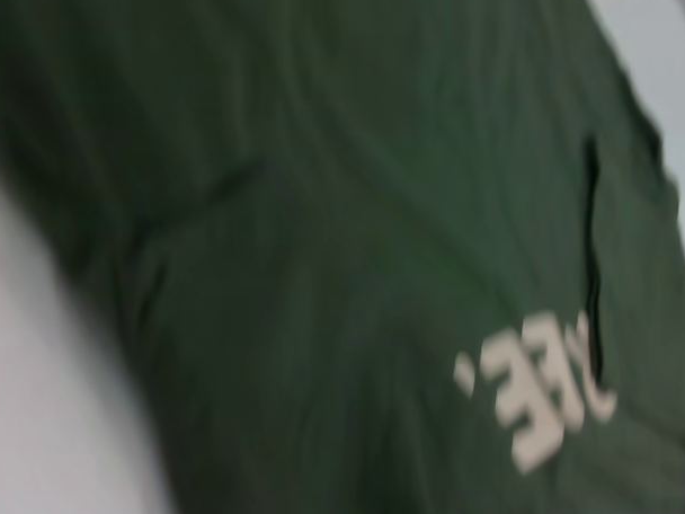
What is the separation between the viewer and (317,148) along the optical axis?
0.281 m

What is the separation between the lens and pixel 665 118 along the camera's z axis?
623 mm

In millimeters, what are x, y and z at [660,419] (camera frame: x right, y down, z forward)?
(184, 94, 401)

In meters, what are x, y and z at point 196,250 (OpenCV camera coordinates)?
(-0.047, -0.002, 0.223)

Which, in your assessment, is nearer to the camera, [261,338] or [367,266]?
[261,338]

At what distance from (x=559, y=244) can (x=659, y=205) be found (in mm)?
166

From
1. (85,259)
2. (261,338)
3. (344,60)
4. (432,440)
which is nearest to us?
(85,259)

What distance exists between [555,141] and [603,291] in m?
0.101

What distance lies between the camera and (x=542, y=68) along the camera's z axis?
1.491 ft

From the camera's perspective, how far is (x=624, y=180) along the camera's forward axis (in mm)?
483

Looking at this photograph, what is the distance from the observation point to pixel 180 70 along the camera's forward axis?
0.243m

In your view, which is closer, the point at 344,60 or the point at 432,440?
the point at 432,440

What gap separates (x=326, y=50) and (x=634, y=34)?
0.451 m

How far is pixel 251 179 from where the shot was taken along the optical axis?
250mm

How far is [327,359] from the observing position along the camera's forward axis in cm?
24.3

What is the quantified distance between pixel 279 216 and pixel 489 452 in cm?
13.1

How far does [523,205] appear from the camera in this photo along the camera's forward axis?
1.258 ft

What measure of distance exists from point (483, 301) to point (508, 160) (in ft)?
0.352

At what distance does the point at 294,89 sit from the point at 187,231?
9.2 centimetres

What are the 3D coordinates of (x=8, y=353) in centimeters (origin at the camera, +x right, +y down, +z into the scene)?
(-8.6, 2.5, 17.8)

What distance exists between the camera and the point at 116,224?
0.207 meters

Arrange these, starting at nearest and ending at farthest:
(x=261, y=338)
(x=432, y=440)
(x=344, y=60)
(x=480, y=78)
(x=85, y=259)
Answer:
(x=85, y=259) < (x=261, y=338) < (x=432, y=440) < (x=344, y=60) < (x=480, y=78)

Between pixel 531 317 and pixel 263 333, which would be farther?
pixel 531 317
